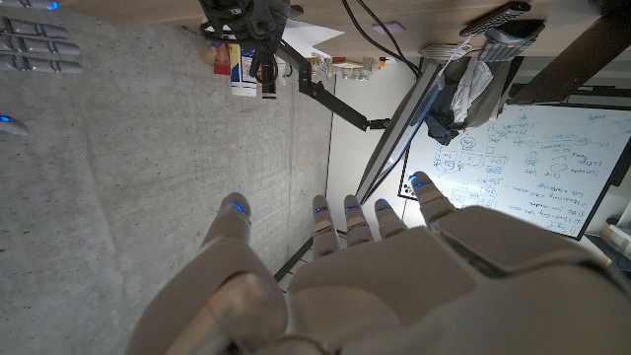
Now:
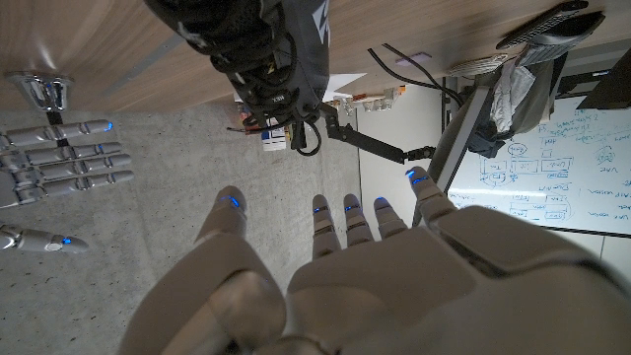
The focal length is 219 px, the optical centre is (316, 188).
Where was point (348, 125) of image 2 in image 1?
[320, 83]
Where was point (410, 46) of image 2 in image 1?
[384, 11]
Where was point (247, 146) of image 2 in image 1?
[215, 87]
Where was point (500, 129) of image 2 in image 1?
[456, 119]
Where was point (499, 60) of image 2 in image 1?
[464, 50]
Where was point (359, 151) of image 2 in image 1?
[332, 119]
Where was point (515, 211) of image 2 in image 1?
[455, 197]
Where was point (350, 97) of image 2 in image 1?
[329, 58]
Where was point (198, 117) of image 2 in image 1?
[160, 40]
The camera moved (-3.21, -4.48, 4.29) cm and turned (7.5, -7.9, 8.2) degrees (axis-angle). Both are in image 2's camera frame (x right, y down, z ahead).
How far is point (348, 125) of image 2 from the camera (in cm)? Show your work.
In image 1: (320, 83)
Lens distortion: small, but non-square pixels can throw off triangulation
Depth ≈ 77.6 cm
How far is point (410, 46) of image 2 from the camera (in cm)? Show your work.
In image 1: (384, 11)
Lens distortion: small, but non-square pixels can throw off triangulation
Depth ≈ 48.8 cm
